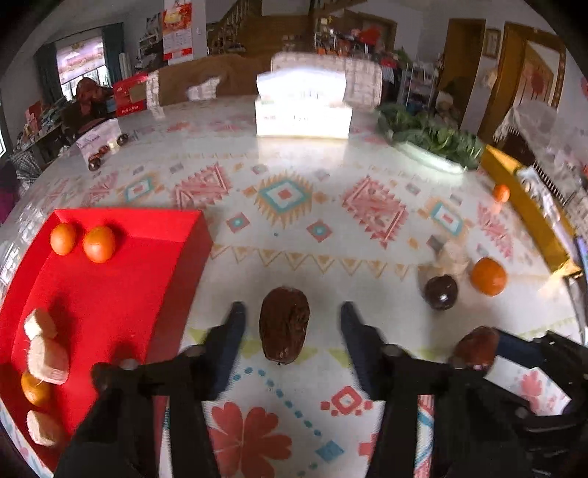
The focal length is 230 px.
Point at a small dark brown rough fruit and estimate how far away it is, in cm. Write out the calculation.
Position in the image: (284, 316)
Endpoints: (259, 320), (306, 330)
Size in pixels = sqrt((306 - 259)^2 + (330 - 320)^2) = 48 px
Actual size ≈ 2.6 cm
Distance = focal length * actual size / size in pixels = 230 * 2.6 / 48 = 12.5 cm
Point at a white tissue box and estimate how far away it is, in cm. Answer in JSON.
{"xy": [278, 118], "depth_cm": 28.0}
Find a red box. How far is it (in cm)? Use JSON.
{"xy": [123, 107], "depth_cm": 162.3}
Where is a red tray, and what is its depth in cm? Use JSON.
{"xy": [125, 307], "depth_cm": 13.1}
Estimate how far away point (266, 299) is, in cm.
12.7
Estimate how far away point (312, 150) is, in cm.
28.3
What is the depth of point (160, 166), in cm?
26.0
